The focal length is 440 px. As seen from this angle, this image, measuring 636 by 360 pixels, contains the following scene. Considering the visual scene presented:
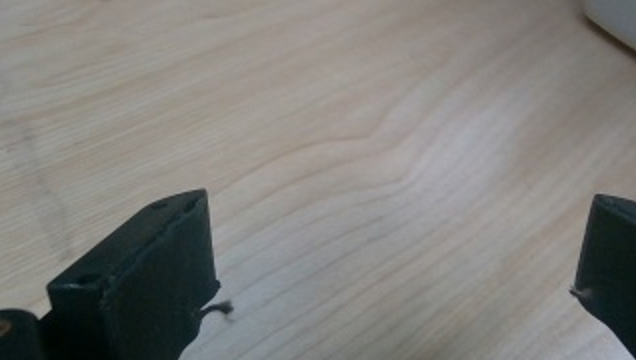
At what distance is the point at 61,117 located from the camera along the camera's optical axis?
0.658 ft

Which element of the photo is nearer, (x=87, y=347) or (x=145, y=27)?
(x=87, y=347)

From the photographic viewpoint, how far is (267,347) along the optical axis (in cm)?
13.9

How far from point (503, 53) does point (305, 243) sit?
0.441 ft

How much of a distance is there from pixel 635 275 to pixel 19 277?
0.18m

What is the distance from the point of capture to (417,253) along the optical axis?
152 millimetres

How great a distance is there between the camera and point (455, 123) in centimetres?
18.3

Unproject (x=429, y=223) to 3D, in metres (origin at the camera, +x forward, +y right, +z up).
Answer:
(0.158, 0.041, -0.016)

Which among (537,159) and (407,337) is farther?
(537,159)

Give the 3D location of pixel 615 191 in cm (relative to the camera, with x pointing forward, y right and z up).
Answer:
(15.9, 11.6, -0.4)

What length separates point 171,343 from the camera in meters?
0.08

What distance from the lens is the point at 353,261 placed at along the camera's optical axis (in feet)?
0.50

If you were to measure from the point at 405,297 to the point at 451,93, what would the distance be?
98mm

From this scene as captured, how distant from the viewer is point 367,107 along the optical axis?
192mm

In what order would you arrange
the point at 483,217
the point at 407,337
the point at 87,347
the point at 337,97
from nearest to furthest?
the point at 87,347 → the point at 407,337 → the point at 483,217 → the point at 337,97

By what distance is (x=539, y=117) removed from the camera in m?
0.18

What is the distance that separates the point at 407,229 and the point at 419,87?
0.07 metres

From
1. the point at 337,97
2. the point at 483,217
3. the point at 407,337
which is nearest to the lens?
the point at 407,337

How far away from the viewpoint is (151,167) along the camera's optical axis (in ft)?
0.60

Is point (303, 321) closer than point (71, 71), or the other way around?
point (303, 321)

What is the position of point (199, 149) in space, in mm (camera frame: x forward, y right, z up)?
(185, -49, 13)

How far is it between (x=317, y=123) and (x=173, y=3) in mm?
115
